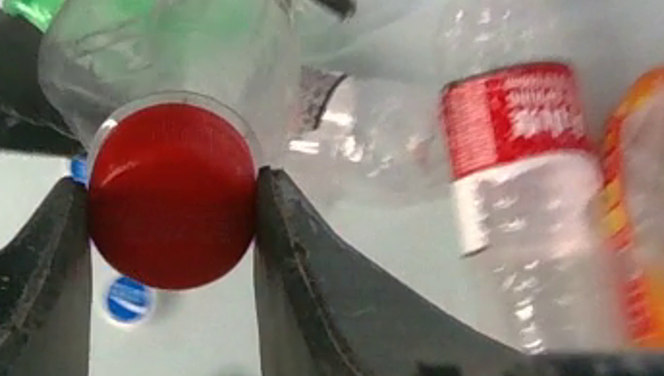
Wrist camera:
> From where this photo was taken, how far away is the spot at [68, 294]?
9.0 cm
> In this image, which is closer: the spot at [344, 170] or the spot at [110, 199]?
the spot at [110, 199]
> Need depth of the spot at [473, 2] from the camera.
46.3 cm
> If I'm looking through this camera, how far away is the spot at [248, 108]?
16.5 cm
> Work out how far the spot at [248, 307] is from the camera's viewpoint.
44.0 cm
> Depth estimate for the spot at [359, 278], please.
9.7 cm
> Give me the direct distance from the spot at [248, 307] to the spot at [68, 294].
35.3 cm
